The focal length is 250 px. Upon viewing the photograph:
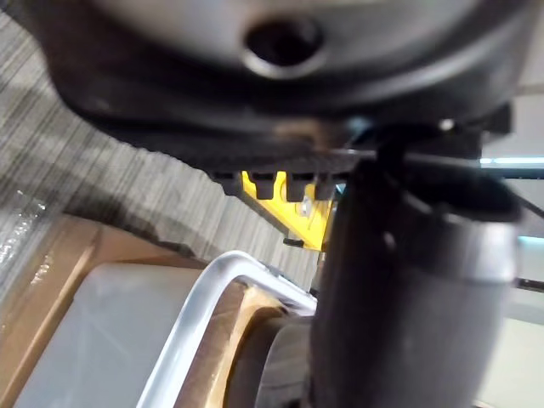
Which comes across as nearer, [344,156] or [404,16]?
[404,16]

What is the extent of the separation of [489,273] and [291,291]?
15.91 inches

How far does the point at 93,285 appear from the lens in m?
0.44

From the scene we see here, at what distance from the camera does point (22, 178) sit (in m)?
0.53

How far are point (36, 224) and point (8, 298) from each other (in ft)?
0.53

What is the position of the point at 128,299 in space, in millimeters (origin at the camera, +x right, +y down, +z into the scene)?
(-217, 108, 355)

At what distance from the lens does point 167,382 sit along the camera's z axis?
0.25 meters

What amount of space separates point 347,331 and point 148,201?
83.0 cm

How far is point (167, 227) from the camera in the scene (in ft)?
2.71

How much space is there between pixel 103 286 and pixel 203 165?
455mm

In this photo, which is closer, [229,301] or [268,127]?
[268,127]

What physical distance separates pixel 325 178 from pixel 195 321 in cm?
23.8

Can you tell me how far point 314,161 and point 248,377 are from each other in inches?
11.38

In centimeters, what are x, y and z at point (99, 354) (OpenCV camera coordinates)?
(-24.0, 17.1, 33.1)

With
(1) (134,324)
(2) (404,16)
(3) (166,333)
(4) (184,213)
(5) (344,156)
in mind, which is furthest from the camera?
(4) (184,213)

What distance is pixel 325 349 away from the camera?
60 millimetres

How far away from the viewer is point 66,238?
1.705ft

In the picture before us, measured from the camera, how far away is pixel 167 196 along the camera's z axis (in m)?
0.81

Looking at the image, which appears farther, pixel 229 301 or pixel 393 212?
pixel 229 301

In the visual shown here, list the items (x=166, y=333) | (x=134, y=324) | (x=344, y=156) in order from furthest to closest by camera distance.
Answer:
(x=134, y=324)
(x=166, y=333)
(x=344, y=156)

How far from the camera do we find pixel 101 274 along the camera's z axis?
44.7 cm

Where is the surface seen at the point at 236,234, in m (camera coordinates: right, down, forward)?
(-0.213, 0.059, 1.116)

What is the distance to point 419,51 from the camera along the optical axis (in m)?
0.04
